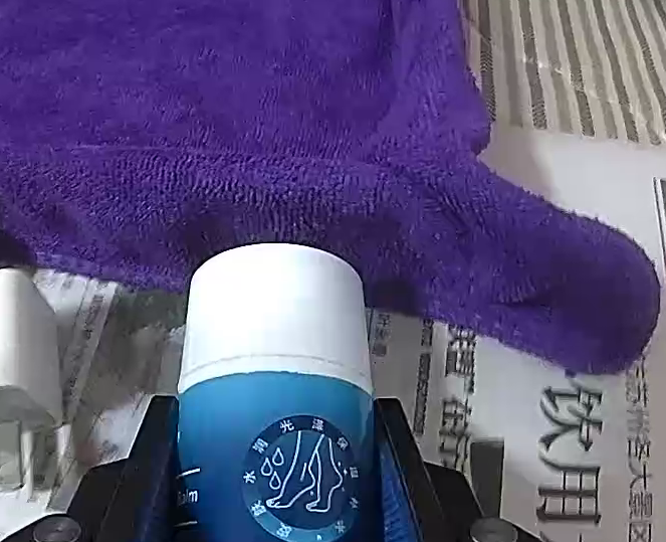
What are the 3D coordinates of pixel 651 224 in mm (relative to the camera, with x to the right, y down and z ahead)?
(86, -12, 150)

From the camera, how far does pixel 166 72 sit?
0.181 metres

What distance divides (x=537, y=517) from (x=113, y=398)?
0.317 feet

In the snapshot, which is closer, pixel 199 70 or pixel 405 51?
pixel 405 51

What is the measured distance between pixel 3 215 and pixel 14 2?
0.132 m

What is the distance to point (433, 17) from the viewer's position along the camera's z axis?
5.83 inches

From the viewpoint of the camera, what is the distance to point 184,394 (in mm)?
102

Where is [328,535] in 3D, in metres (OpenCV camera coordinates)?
(0.000, 0.039, 0.085)

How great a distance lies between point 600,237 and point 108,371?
112 mm

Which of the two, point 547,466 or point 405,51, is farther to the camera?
point 405,51

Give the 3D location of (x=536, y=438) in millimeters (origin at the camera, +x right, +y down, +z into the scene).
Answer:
(45, 36, 126)

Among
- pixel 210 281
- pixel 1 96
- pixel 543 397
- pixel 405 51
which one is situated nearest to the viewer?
pixel 210 281

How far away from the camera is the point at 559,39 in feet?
0.659

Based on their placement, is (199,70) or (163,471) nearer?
(163,471)

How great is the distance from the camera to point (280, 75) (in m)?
0.179

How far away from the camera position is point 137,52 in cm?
18.7

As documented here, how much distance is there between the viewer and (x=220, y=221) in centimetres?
12.3

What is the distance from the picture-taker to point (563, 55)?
19.6cm

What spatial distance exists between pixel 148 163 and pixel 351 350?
5.5 cm

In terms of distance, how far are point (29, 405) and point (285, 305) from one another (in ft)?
0.196

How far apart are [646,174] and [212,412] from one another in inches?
5.32

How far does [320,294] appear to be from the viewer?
10.5 cm

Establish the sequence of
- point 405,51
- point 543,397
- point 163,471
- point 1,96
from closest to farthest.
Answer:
point 163,471, point 543,397, point 405,51, point 1,96
